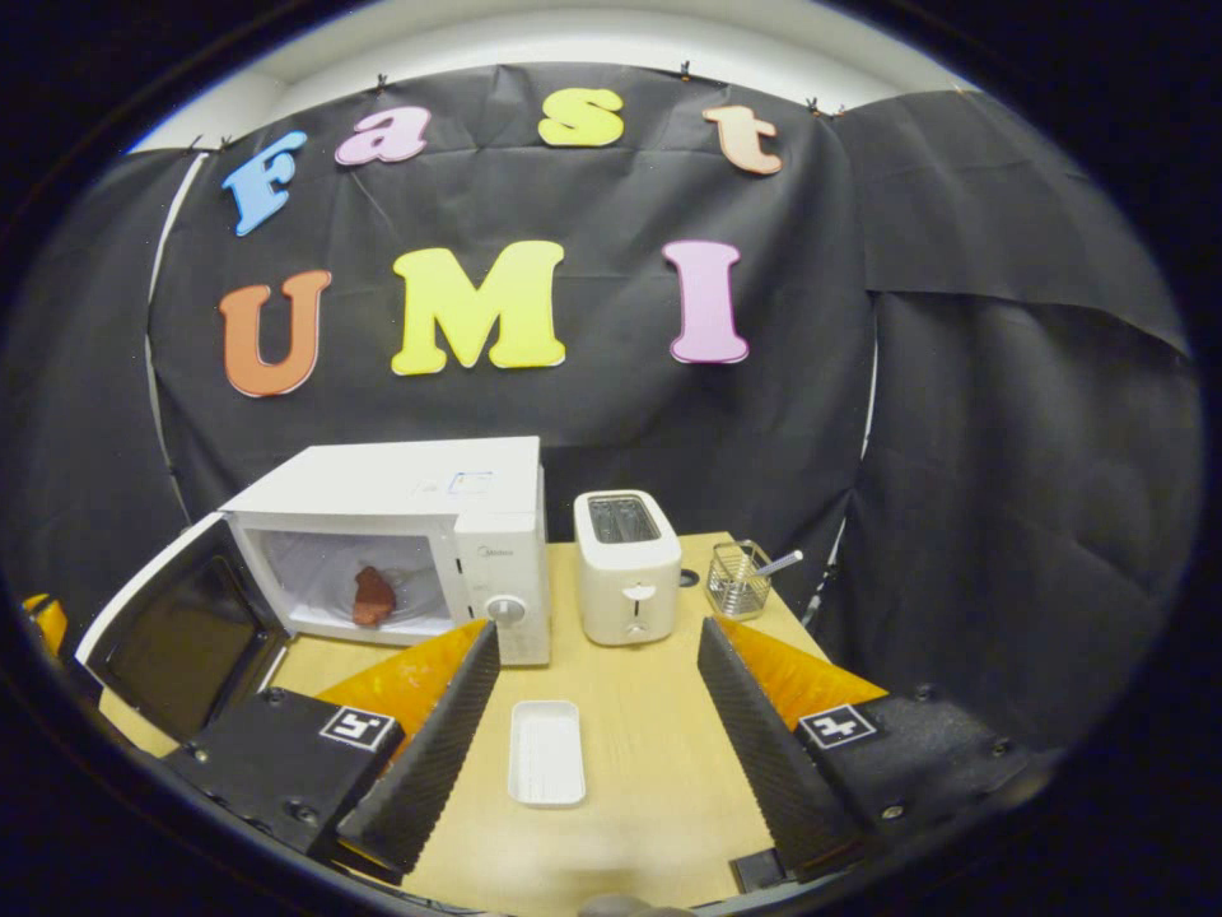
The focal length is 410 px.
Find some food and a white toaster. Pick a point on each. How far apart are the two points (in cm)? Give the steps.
Food: at (372, 600), depth ≈ 49.9 cm
White toaster: at (621, 526), depth ≈ 53.5 cm
Offset across the image ≈ 37.8 cm
Depth offset = 53.5 - 49.9 = 3.6 cm
Total distance = sqrt(offset across the image^2 + depth offset^2) = sqrt(37.8^2 + 3.6^2) = 38.0 cm
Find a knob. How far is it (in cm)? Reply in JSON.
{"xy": [508, 609], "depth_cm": 40.0}
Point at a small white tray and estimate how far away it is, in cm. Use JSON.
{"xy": [547, 759], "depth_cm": 30.8}
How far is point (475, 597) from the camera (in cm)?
39.5
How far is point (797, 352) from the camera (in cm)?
79.1
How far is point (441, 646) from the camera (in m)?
0.12
